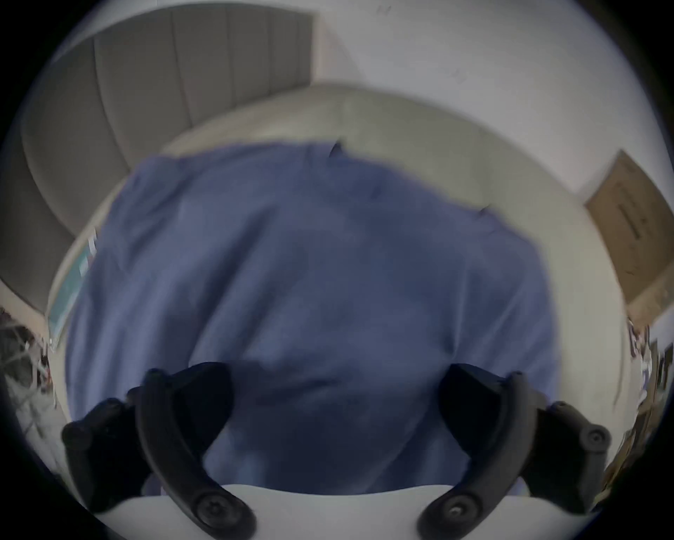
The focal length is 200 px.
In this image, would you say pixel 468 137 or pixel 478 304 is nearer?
pixel 478 304

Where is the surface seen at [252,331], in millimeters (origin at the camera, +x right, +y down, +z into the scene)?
(-43, 31, 93)

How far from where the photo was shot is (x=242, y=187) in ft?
0.487

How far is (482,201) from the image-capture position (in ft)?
0.547

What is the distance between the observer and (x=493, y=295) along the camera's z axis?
11.1cm

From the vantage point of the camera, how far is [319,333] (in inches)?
3.68

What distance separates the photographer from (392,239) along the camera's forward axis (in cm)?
12.8

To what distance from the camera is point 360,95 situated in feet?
1.172

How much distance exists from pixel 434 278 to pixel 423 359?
0.052 m

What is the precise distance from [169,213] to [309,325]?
16.2 centimetres

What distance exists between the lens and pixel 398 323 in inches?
3.76

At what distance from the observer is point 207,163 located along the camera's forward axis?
0.173 meters

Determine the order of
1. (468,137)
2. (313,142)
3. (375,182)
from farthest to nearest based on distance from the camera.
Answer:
(468,137)
(313,142)
(375,182)

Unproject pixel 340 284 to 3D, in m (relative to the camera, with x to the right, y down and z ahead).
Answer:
(0.002, 0.007, 0.109)

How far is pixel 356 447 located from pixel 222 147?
0.304 m

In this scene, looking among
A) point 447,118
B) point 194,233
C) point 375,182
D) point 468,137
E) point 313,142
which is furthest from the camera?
point 447,118

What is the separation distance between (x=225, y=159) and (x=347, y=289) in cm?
19.7

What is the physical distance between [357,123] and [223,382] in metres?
0.323

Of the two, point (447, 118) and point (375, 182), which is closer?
point (375, 182)

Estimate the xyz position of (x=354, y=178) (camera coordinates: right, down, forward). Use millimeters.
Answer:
(15, -81, 162)

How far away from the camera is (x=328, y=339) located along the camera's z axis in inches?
3.62

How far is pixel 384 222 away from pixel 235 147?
0.202m
